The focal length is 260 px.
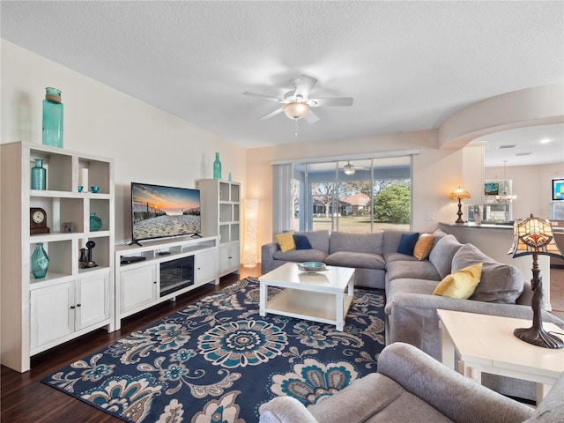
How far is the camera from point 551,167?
7324 millimetres

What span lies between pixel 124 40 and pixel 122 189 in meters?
1.68

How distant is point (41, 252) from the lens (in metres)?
2.13

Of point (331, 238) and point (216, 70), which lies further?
point (331, 238)

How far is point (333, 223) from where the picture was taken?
5.40 metres

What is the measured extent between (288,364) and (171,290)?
1918 mm

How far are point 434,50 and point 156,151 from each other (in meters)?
3.43

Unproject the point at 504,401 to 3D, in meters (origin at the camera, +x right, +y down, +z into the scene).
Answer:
(0.79, 0.67, 0.91)

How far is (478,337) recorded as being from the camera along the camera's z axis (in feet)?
4.39

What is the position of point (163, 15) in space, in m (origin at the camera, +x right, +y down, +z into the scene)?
(-0.86, -1.42, 1.86)

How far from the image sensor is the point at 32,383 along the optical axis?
179cm

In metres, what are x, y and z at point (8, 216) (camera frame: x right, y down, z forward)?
(-2.11, 0.04, 1.98)

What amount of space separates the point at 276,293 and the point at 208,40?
3059mm

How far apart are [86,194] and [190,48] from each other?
5.25ft

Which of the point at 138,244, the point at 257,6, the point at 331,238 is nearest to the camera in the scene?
the point at 257,6

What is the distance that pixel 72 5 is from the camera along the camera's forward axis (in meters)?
1.79

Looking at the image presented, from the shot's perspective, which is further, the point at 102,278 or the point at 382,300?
the point at 382,300

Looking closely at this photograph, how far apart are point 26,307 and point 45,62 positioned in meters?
2.18

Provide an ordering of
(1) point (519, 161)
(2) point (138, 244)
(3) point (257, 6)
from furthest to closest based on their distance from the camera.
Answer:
(1) point (519, 161) > (2) point (138, 244) > (3) point (257, 6)

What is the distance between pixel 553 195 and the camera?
7.26 meters

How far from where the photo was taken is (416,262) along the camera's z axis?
3.58m

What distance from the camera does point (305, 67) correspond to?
251 cm

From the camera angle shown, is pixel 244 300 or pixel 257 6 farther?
pixel 244 300
